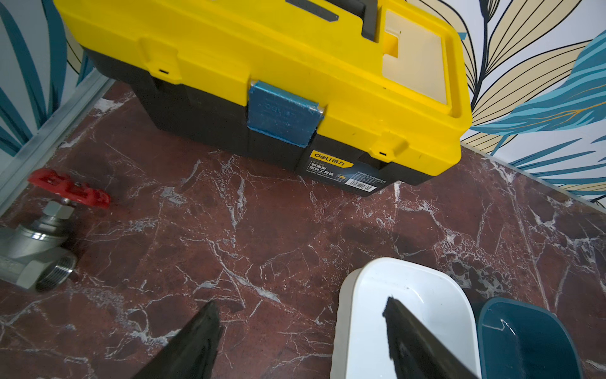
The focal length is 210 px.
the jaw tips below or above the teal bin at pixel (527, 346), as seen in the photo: above
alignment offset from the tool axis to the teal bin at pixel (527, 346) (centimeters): right 34.4; down 26.0
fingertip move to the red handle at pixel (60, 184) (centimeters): left 22.3; up 0.3; forward 11.3
